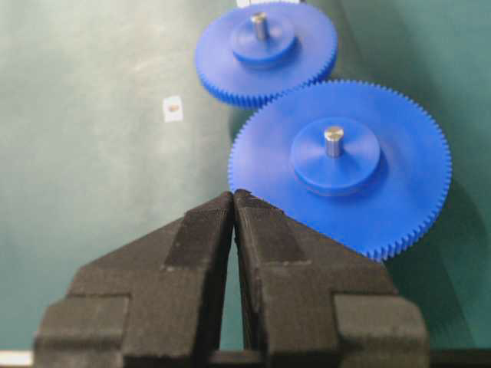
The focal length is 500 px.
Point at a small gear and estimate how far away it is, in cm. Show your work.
Pixel: (261, 51)
Endpoints: (200, 78), (330, 21)
Span in pixels = √((330 - 200)² + (78 - 21)²) = 142 px
Real span ≈ 11.8 cm
Depth = focal length · real span / span in pixels = 500 · 11.8 / 142 = 41.5 cm
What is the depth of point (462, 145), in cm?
38.5
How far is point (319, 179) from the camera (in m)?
0.321
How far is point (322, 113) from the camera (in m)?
0.360
